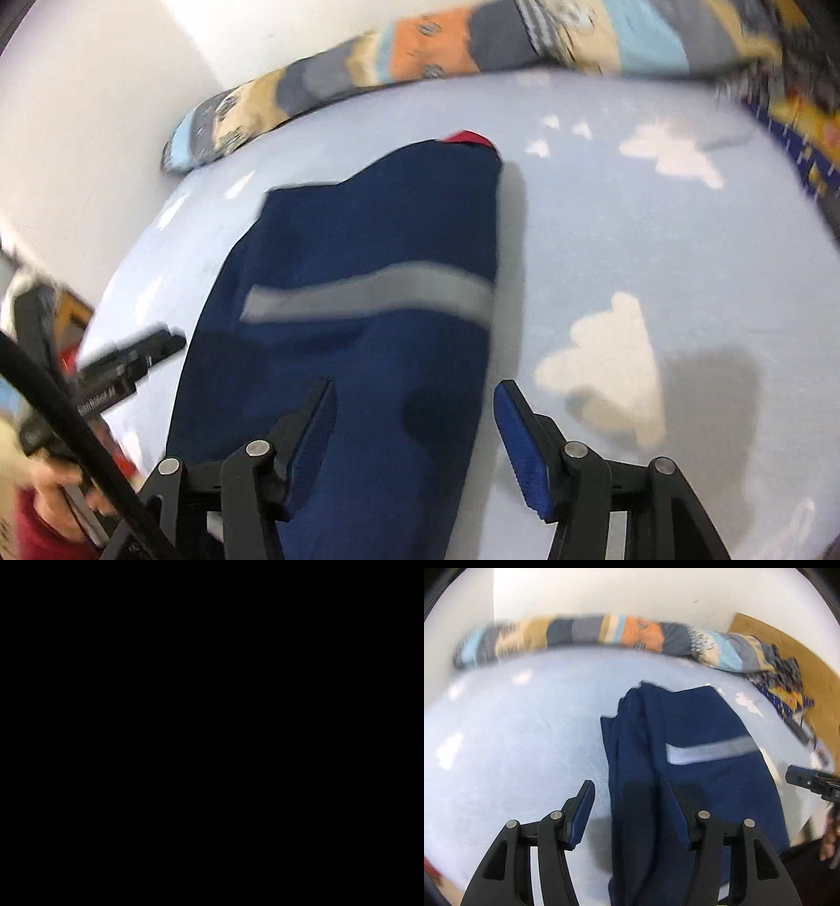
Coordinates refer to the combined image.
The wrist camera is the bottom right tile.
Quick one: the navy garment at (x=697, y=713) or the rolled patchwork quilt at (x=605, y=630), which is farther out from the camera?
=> It's the rolled patchwork quilt.
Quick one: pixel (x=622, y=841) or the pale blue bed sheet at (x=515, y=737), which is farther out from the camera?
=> It's the pale blue bed sheet at (x=515, y=737).
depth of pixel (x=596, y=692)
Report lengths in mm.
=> Looks like 351 mm.
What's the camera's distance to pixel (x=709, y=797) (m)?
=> 0.174 m from the camera.
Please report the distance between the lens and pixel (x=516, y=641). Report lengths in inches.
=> It's roughly 17.5 in from the lens.
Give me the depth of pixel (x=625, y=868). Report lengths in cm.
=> The camera is 11.9 cm from pixel (x=625, y=868).
